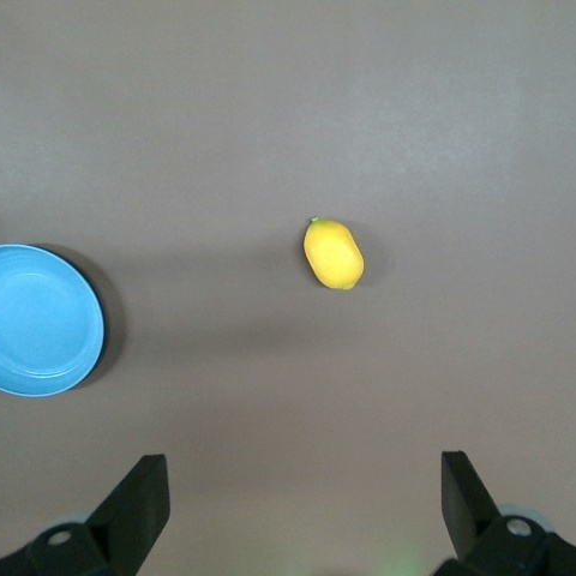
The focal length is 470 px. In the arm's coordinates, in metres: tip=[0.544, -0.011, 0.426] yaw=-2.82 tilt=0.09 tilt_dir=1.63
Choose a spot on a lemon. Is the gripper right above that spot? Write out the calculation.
Lemon: at (335, 257)
Going straight down, the gripper lands at: (331, 274)
Gap right in the picture ~ 0.004 m
Gap up in the picture ~ 0.020 m
Picture right, in the arm's axes = (cos(yaw), sin(yaw)) = (cos(-2.82), sin(-2.82)) = (-0.949, -0.316)
Picture up, in the arm's axes = (-sin(yaw), cos(yaw)) = (0.316, -0.949)
Move = gap right * picture right + gap up * picture up = 0.004 * (-0.949, -0.316) + 0.020 * (0.316, -0.949) = (0.003, -0.020) m
New position = tip + move = (0.544, -0.011) + (0.003, -0.020) = (0.547, -0.031) m
Distance to move = sqrt(0.003**2 + (-0.020)**2) = 0.02022 m
Lined up (within 0.02 m)? 0.02022 >= 0.02, so no
